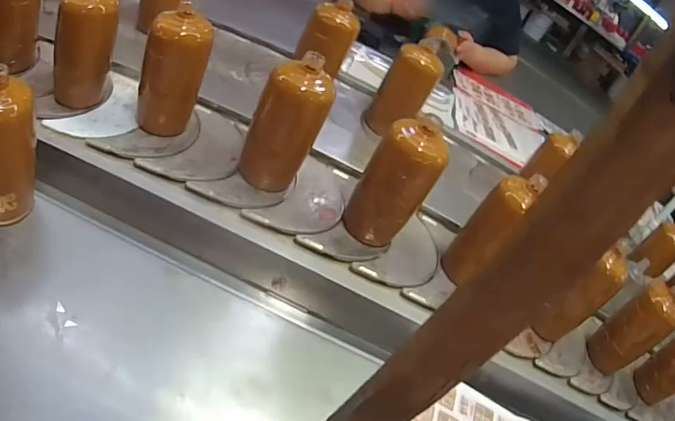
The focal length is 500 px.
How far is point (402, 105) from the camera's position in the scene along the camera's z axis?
2.611 ft

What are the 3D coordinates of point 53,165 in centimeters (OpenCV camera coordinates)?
(-38.6, -7.3, 60.4)

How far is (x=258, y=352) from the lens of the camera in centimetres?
49.9

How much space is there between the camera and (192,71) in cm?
60.5

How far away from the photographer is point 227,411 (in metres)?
0.44

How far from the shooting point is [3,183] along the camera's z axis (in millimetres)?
438

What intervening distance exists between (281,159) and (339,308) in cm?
20.3

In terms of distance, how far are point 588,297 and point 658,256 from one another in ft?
1.04

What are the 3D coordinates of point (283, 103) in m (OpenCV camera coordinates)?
(-0.061, -0.128, 0.580)

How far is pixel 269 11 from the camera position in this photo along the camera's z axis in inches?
45.10

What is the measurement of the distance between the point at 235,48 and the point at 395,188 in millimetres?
478

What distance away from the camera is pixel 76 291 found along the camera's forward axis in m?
0.46

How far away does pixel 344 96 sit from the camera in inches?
35.11

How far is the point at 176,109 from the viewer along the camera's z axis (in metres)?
0.63

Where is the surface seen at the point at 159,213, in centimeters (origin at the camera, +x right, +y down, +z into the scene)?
(-20.8, 0.1, 55.8)
